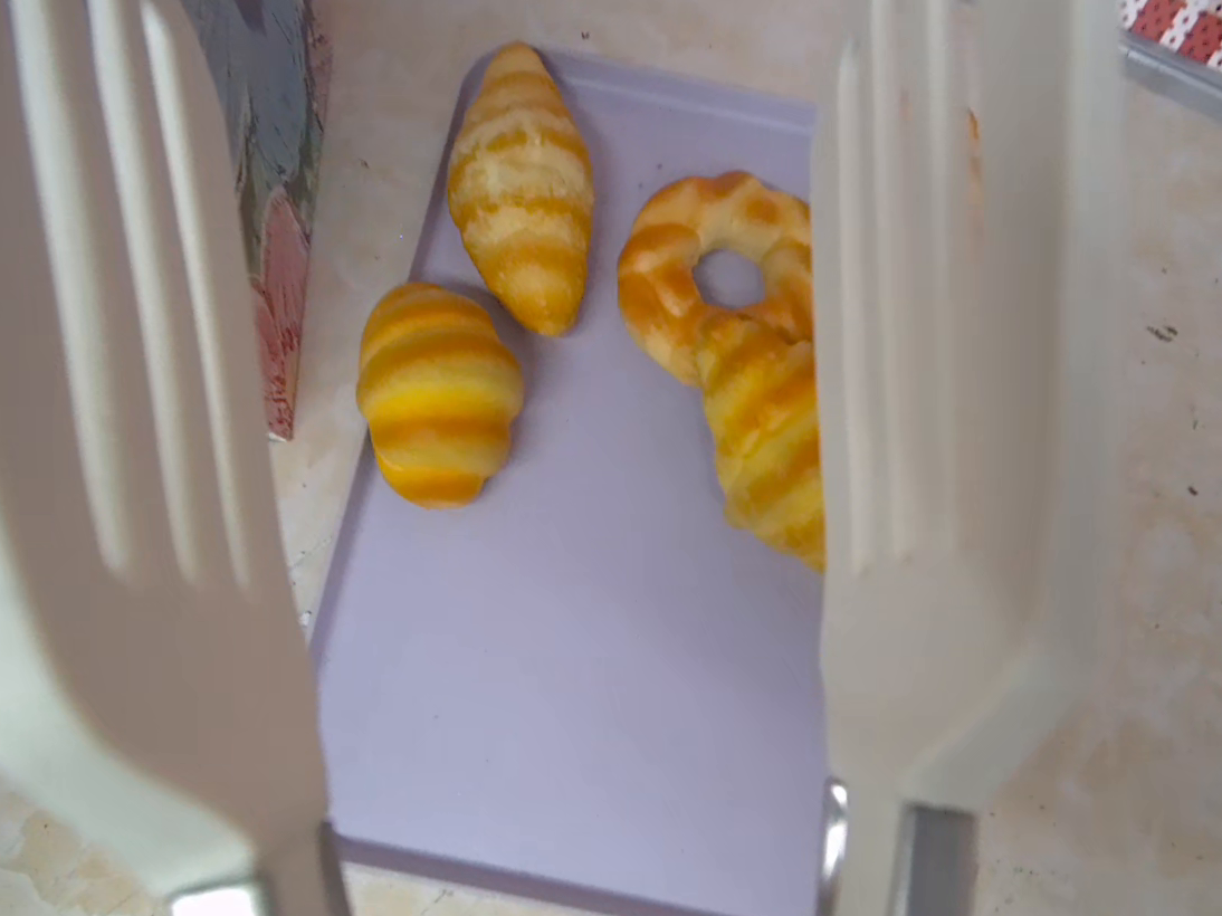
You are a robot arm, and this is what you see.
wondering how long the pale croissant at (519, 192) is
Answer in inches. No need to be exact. 5 inches
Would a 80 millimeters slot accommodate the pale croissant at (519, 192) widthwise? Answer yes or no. yes
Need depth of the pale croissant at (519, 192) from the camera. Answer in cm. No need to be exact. 33 centimeters
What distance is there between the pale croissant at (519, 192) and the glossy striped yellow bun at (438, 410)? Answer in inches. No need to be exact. 4 inches
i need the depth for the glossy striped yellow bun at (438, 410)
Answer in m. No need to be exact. 0.30 meters
